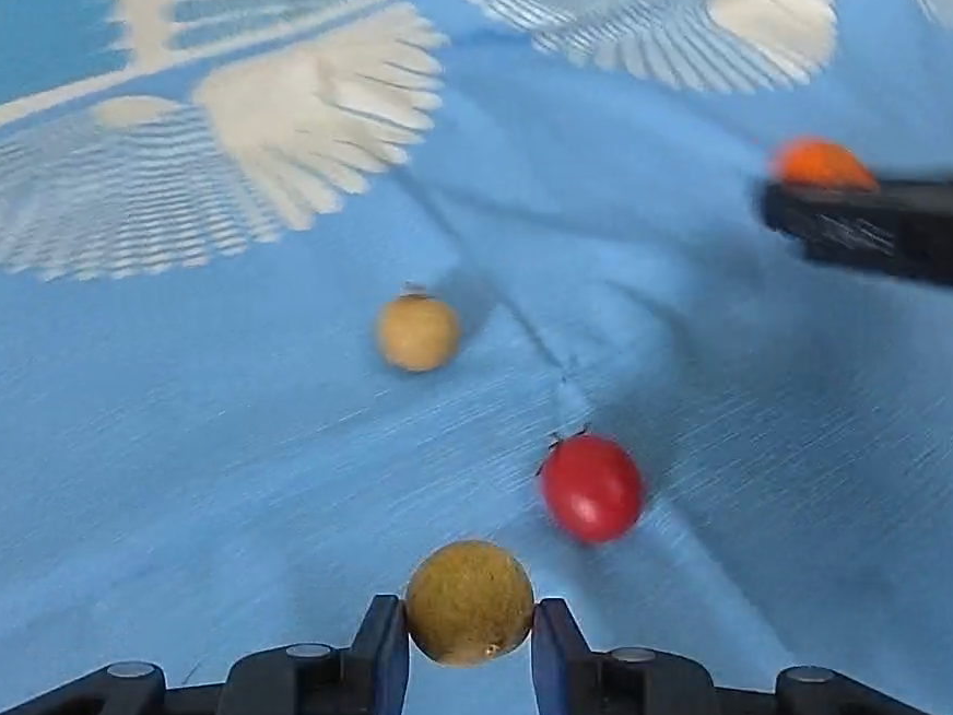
If you cropped rows off the top of the photo one at a time, which of the small yellow-brown fruit at (469, 599) or the red tomato at (590, 481) would disappear first?
the red tomato
If an editor dragged the two together until they overlapped, respecting occlusion by depth, which of the red tomato at (590, 481) or the small yellow-brown fruit at (469, 599) would stay fully visible?
the small yellow-brown fruit
